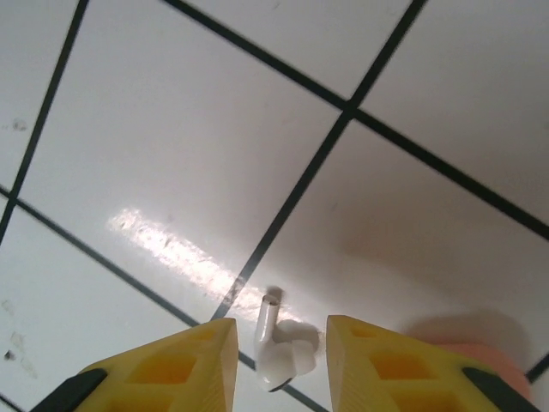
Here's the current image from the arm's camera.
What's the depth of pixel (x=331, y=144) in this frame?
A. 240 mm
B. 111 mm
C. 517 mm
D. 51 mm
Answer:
B
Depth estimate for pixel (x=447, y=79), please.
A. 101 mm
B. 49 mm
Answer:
A
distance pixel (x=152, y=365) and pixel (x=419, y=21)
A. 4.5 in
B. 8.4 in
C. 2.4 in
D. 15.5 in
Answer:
A
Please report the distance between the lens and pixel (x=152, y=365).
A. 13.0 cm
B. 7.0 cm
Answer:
B
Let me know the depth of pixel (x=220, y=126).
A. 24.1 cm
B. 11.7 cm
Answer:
B
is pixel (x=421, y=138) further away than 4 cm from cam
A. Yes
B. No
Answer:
A
